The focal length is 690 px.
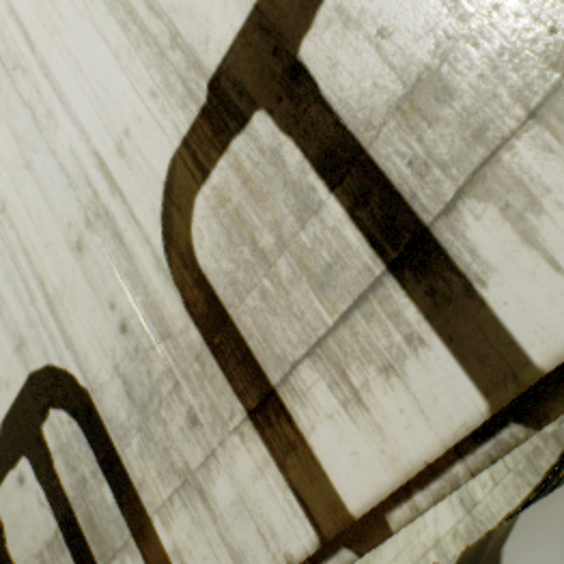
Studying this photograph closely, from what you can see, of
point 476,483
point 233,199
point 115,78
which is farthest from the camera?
point 476,483

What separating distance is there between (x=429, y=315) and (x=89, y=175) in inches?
66.6

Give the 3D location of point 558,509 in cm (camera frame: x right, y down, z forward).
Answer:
(50, 39, 128)

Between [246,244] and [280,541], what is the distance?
1.00 meters

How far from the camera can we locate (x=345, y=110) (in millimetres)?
1927

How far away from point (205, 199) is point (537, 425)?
1292 millimetres

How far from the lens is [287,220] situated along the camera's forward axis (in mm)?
2184

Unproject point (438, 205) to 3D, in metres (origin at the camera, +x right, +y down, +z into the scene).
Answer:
(0.42, -0.21, 1.78)

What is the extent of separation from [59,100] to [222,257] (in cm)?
118

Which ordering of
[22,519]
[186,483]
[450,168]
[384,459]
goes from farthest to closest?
[22,519] → [186,483] → [384,459] → [450,168]

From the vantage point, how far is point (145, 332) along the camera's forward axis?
9.40 feet

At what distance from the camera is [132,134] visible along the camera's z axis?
2.68 meters

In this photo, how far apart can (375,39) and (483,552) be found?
124 cm

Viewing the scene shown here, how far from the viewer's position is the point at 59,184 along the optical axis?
313 centimetres

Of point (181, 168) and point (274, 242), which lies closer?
point (274, 242)

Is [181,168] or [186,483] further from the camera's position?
[186,483]

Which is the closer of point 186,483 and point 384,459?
point 384,459

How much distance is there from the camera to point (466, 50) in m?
1.62

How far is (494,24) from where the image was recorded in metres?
1.55

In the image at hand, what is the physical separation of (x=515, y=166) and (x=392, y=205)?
15.2 inches

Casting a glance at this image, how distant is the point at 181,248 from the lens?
2.60 metres

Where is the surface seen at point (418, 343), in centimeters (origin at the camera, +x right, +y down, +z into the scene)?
(38, 15, 193)

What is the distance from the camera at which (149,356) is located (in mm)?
2875
